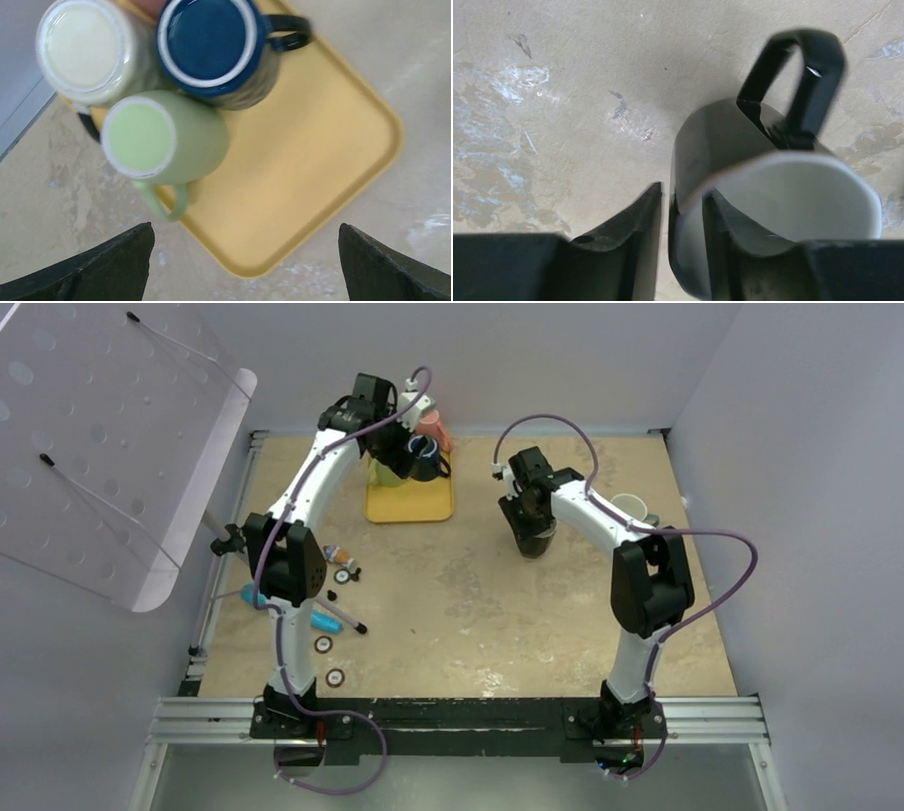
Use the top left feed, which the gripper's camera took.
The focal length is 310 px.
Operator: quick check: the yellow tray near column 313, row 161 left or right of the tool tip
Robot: Right.
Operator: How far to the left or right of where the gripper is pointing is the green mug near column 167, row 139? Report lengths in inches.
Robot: Left: 2.2 inches.
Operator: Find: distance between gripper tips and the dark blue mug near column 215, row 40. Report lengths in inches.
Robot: 5.6 inches.
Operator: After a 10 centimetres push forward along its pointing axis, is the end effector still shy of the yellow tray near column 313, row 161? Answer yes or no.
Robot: Yes.
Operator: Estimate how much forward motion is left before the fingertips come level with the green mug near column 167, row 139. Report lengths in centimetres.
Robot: 8.3 centimetres.
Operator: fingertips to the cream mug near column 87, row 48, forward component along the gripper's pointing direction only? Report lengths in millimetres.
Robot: 146 millimetres.
